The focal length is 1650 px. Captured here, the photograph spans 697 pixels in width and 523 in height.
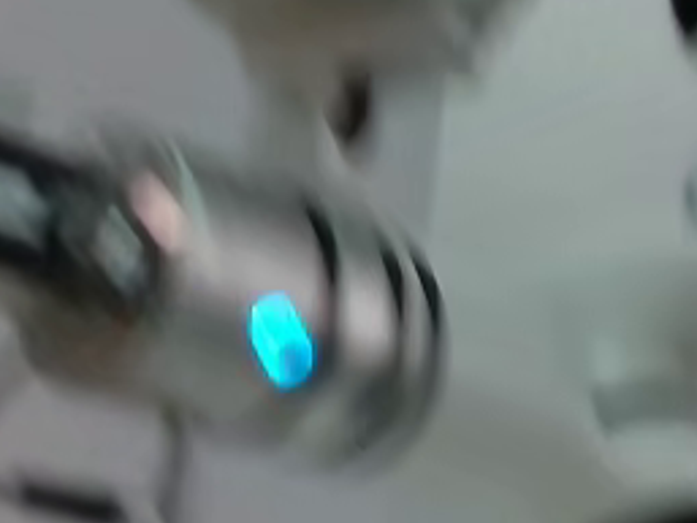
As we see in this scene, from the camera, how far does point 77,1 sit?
744mm

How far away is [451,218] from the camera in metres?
2.40

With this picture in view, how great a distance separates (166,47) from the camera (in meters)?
0.75

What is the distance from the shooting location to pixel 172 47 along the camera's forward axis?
746mm

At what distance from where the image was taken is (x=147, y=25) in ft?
2.45

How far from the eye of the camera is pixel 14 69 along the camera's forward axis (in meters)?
0.75

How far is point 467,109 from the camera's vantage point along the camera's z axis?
2.40 m

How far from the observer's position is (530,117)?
239.0cm

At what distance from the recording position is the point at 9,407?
2.471ft
